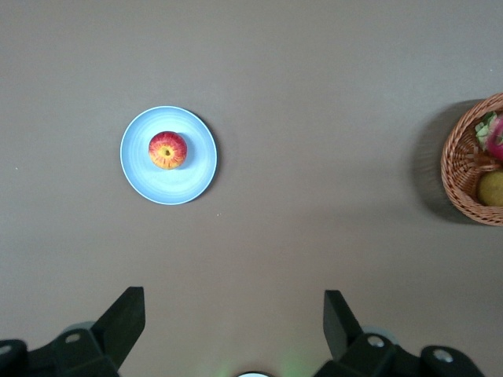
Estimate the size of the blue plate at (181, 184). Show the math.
Actual span ~ 19.9 cm
Edges: (168, 106), (168, 204)
Span in the image = 204 - 106 = 98 px
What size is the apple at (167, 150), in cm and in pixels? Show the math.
Actual span ~ 7.0 cm
Edges: (167, 131), (167, 169)
Span in the image = 169 - 131 = 38 px
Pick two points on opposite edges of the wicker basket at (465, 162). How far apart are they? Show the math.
Actual span ~ 20.1 cm
Edges: (471, 108), (471, 218)
Span in the image = 218 - 108 = 110 px
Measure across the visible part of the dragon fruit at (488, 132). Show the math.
Actual span ~ 7.4 cm
Edges: (488, 112), (488, 153)
Span in the image = 153 - 112 = 41 px
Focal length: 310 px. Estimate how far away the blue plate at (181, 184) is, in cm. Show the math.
Distance from the camera = focal length * actual span / span in the image = 310 * 19.9 / 98 = 62.9 cm
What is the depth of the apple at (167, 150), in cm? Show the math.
Distance from the camera = focal length * actual span / span in the image = 310 * 7.0 / 38 = 57.1 cm
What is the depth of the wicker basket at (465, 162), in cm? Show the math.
Distance from the camera = focal length * actual span / span in the image = 310 * 20.1 / 110 = 56.6 cm
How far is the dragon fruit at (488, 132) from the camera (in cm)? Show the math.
Distance from the camera = focal length * actual span / span in the image = 310 * 7.4 / 41 = 56.0 cm
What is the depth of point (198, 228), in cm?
66.2
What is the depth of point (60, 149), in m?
0.65
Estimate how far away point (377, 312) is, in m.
0.67
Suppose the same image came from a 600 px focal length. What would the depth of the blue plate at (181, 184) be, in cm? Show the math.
Distance from the camera = focal length * actual span / span in the image = 600 * 19.9 / 98 = 121.8 cm
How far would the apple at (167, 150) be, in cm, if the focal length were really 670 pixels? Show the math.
Distance from the camera = focal length * actual span / span in the image = 670 * 7.0 / 38 = 123.4 cm
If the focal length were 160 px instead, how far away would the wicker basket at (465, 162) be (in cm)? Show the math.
Distance from the camera = focal length * actual span / span in the image = 160 * 20.1 / 110 = 29.2 cm
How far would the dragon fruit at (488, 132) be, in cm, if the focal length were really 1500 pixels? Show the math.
Distance from the camera = focal length * actual span / span in the image = 1500 * 7.4 / 41 = 270.7 cm
